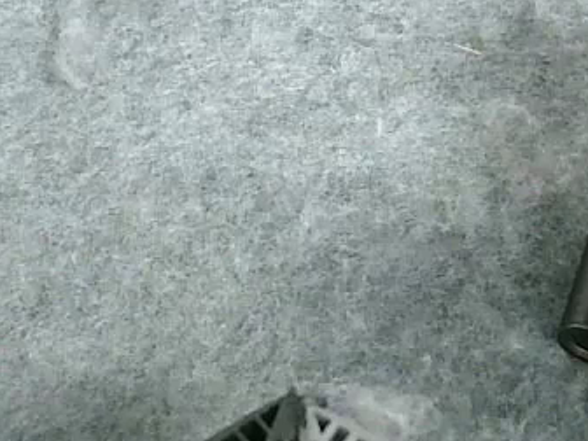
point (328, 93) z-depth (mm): 235
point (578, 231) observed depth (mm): 202
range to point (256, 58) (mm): 245
